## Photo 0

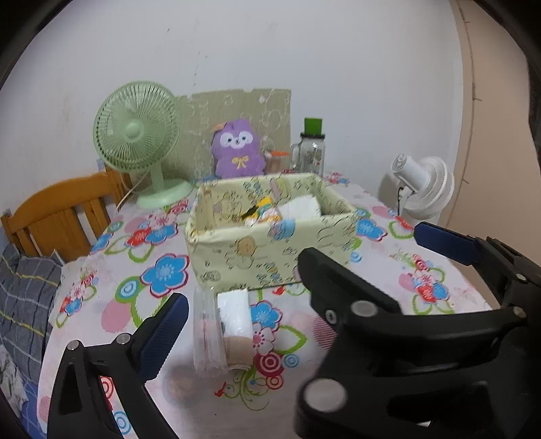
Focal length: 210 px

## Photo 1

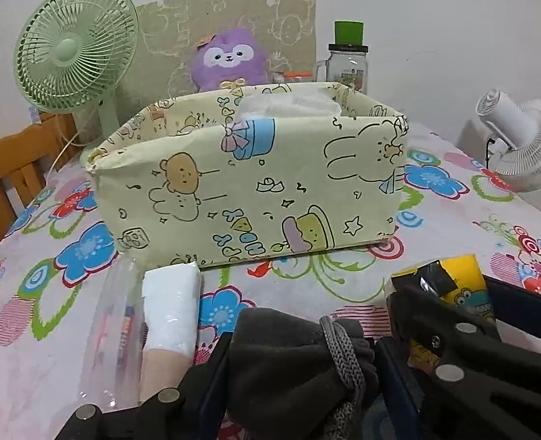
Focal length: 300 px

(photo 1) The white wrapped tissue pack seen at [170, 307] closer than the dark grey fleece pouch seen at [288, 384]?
No
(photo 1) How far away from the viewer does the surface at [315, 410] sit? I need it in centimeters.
8.0 cm
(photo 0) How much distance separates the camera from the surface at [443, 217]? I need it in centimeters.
100.2 cm
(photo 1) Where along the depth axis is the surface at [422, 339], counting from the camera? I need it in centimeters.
8.9 cm
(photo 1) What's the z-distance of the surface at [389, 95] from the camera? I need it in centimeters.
64.2 cm
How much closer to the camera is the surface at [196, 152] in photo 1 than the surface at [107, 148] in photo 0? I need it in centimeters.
17.4 cm
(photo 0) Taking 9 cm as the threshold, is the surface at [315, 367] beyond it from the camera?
Yes
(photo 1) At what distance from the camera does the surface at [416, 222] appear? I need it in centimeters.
23.4 cm
